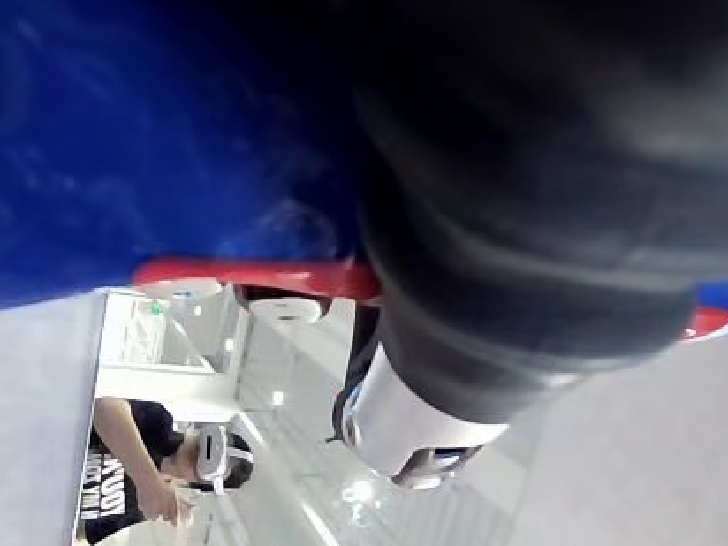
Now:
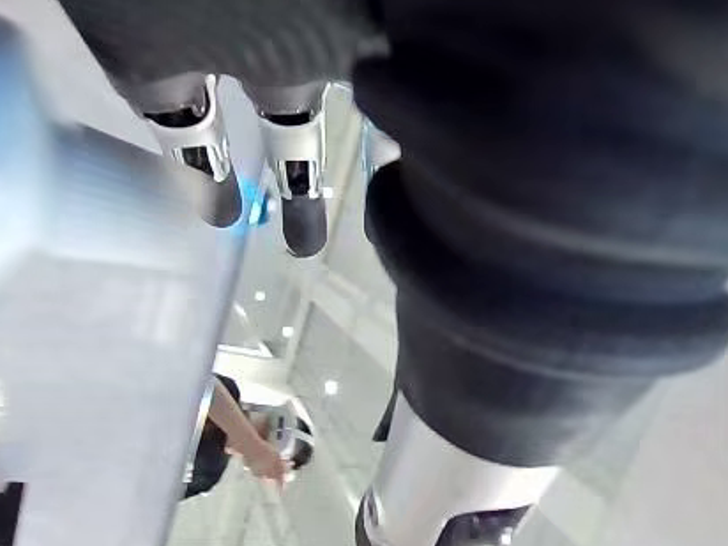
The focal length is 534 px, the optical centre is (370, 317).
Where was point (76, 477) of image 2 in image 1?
out of view
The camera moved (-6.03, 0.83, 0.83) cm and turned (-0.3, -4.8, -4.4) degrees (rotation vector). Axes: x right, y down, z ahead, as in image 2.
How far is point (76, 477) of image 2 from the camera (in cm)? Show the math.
Match in image 1: out of view, so can't triangulate
Estimated depth: about 45.1 cm
